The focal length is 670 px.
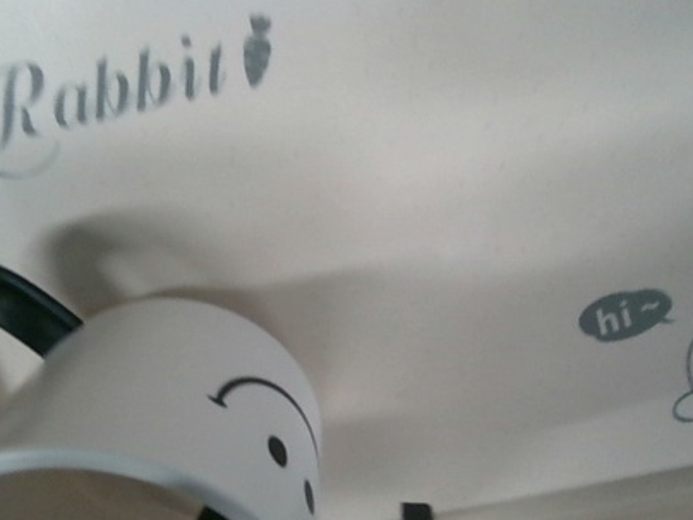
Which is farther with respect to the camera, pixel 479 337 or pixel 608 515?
pixel 608 515

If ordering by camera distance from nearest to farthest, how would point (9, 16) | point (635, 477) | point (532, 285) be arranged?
point (9, 16), point (532, 285), point (635, 477)

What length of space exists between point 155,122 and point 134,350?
6.3 centimetres

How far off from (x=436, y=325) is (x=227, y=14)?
4.05 inches

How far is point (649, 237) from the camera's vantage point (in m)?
0.192

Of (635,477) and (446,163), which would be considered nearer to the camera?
(446,163)

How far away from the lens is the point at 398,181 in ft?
0.608

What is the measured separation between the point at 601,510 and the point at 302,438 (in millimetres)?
126

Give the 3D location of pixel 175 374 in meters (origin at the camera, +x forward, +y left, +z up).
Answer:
(0.143, 0.037, -0.025)

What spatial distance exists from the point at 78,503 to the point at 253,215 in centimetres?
10.2

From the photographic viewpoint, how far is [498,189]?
0.613ft

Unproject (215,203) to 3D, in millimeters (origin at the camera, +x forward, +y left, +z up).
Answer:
(186, 36, 15)

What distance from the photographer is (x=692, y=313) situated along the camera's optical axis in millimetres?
200

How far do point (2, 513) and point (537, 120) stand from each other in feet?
0.557

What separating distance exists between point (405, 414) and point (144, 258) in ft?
0.305

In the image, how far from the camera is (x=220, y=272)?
0.633ft

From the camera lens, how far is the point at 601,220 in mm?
190

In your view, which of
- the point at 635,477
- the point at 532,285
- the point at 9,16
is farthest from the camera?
the point at 635,477

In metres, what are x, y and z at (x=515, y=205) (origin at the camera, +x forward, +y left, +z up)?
(0.188, -0.048, 0.015)

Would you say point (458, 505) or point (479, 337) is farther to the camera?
point (458, 505)

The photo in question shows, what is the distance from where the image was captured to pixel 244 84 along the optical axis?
0.177 meters

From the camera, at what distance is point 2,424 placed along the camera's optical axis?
0.126 meters

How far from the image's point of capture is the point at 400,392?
207 millimetres
